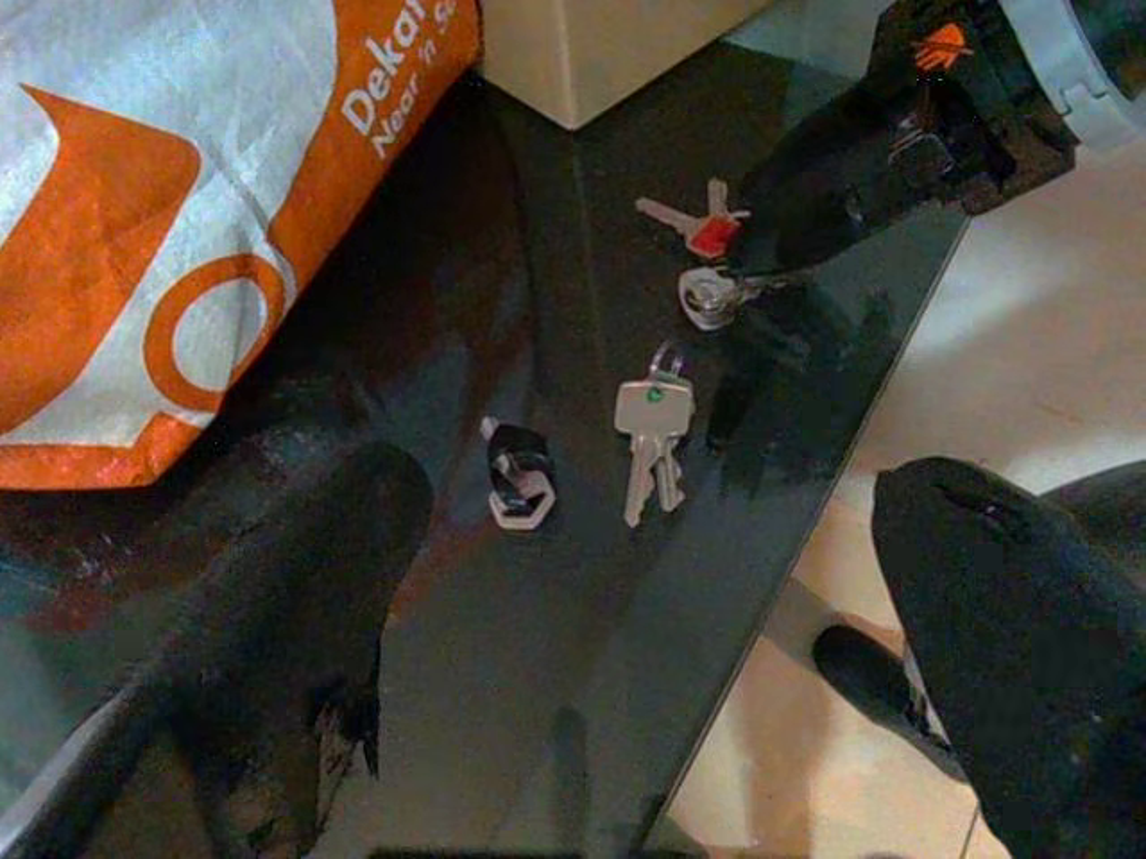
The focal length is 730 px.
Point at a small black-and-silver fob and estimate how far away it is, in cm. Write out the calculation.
Position in the image: (516, 489)
Edge pixels: (514, 425), (527, 530)
Size in the image = √((527 - 514)² + (530 - 425)²) = 106 px
True size ≈ 3.9 cm
Distance from the camera = focal length · true size / size in the image = 730 · 3.9 / 106 = 26.9 cm
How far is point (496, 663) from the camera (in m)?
0.236
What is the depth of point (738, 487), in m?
0.257
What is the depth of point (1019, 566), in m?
0.073
